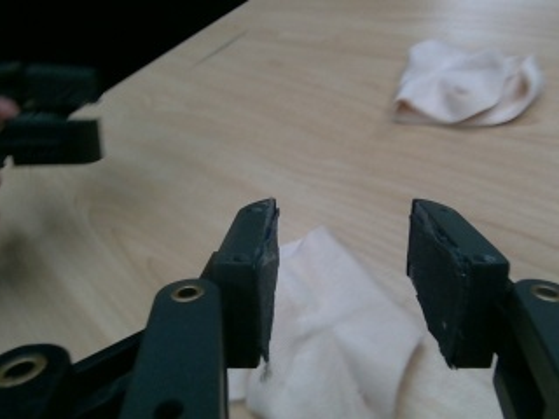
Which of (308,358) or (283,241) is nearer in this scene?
(308,358)

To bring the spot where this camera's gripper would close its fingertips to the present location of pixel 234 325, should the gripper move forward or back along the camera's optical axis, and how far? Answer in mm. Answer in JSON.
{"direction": "back", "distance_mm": 37}

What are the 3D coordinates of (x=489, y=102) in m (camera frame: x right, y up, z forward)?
(0.143, 0.073, 0.246)

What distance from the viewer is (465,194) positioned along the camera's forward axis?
21.7 centimetres

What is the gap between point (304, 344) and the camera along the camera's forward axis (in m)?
0.183

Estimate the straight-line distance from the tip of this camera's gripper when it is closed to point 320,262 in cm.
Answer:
10.4

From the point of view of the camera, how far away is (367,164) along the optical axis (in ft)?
0.843

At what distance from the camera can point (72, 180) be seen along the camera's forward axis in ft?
1.138

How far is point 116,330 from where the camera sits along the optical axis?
0.226 meters

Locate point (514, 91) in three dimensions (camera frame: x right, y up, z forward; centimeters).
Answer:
(16.1, 8.1, 24.5)

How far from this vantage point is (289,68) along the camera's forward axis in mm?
376

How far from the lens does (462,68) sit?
0.879 ft

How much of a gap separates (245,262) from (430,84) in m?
0.252

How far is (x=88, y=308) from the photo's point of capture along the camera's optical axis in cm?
24.4

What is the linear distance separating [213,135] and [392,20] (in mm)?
226

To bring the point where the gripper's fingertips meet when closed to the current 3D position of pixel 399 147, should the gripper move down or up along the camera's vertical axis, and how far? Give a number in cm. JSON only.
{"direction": "up", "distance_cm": 5.0}

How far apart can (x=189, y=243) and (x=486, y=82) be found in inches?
9.14

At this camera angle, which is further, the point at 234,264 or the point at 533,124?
the point at 533,124

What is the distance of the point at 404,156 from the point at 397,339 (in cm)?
13.0

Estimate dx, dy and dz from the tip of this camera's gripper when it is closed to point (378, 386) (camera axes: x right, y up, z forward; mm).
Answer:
(24, -70, 49)

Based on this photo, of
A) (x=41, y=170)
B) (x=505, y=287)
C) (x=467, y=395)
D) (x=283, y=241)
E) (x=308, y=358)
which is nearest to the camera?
(x=505, y=287)

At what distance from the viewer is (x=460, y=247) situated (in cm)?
7.3

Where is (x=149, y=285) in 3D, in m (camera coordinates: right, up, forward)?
(-0.080, -0.047, 0.242)

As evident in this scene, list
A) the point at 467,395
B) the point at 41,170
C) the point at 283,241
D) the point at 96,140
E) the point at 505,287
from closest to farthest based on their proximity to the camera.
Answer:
1. the point at 505,287
2. the point at 467,395
3. the point at 96,140
4. the point at 283,241
5. the point at 41,170

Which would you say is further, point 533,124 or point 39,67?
point 39,67

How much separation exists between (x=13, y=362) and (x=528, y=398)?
0.268 feet

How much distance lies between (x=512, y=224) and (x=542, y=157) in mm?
57
